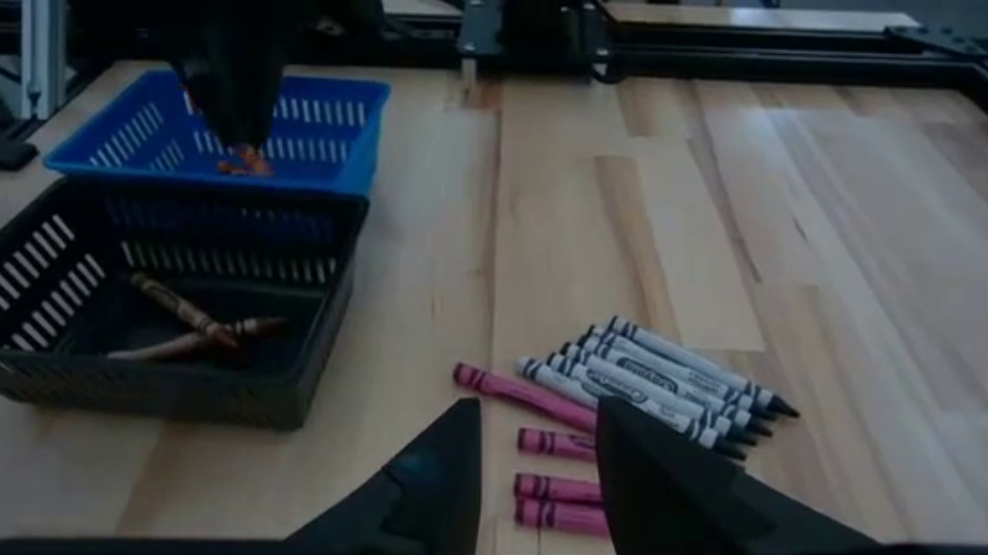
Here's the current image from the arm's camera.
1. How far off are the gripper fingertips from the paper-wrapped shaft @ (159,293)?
9.6 in
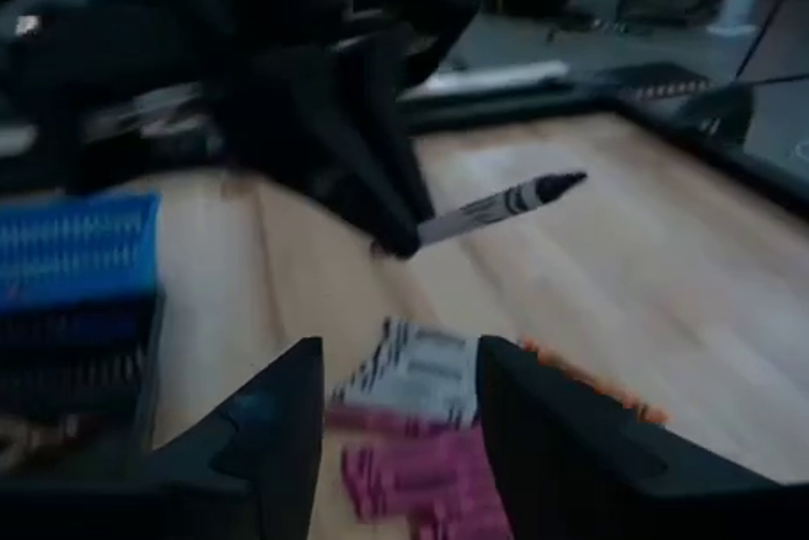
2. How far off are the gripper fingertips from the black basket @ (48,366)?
10.6 in
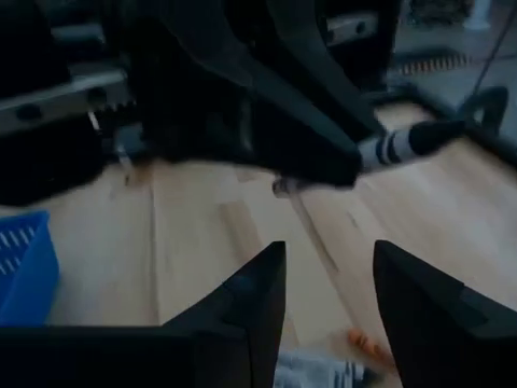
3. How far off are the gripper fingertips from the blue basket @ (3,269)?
12.3 in
